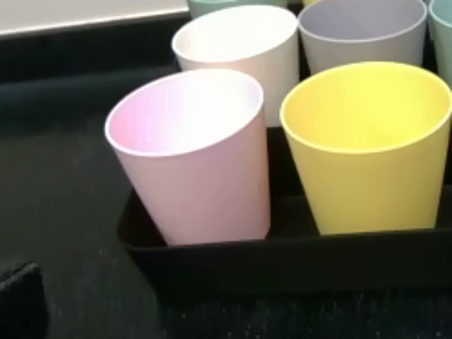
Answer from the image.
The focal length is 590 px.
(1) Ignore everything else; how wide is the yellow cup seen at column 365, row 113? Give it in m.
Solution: 0.065 meters
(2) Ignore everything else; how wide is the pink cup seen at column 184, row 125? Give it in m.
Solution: 0.066 meters
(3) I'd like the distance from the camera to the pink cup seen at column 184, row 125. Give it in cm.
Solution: 29.6 centimeters
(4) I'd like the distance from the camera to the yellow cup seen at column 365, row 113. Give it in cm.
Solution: 29.2 centimeters
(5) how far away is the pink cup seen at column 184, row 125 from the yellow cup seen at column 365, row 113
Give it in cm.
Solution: 9.1 centimeters
